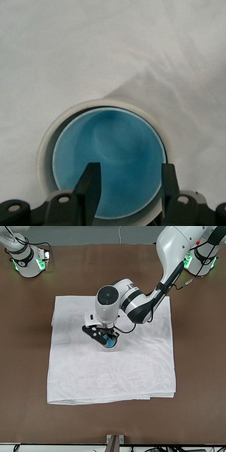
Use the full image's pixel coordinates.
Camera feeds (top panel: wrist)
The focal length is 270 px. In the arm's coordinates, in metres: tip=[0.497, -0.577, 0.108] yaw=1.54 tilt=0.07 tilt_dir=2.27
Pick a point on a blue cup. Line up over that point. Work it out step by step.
Blue cup: at (110, 159)
Spot straight below the gripper: (131, 153)
Gap right in the image: about -0.019 m
Gap up in the image: about -0.006 m
Image right, in the arm's axes = (cos(yaw), sin(yaw)) = (cos(1.54), sin(1.54)) = (0.031, 1.000)
Image up, in the arm's axes = (-sin(yaw), cos(yaw)) = (-1.000, 0.031)
Move = gap right * image right + gap up * image up = -0.019 * (0.031, 1.000) + (-0.006) * (-1.000, 0.031) = (0.005, -0.019) m
Goal = tip + move = (0.497, -0.577) + (0.005, -0.019) = (0.502, -0.596) m
Distance to move = sqrt(0.005^2 + (-0.019)^2) = 0.01965 m
Lined up to begin with (within 0.02 m)? 0.01965 < 0.02, so yes
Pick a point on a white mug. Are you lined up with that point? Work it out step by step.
White mug: at (47, 148)
Spot straight below the gripper: (131, 153)
Gap right in the image: about -0.055 m
Gap up in the image: about 0.021 m
Image right, in the arm's axes = (cos(yaw), sin(yaw)) = (cos(1.54), sin(1.54)) = (0.031, 1.000)
Image up, in the arm's axes = (-sin(yaw), cos(yaw)) = (-1.000, 0.031)
Move = gap right * image right + gap up * image up = -0.055 * (0.031, 1.000) + 0.021 * (-1.000, 0.031) = (-0.023, -0.054) m
Goal = tip + move = (0.497, -0.577) + (-0.023, -0.054) = (0.474, -0.631) m
Distance to move = sqrt((-0.023)^2 + (-0.054)^2) = 0.059 m
Lined up (within 0.02 m)? 0.059 >= 0.02, so no
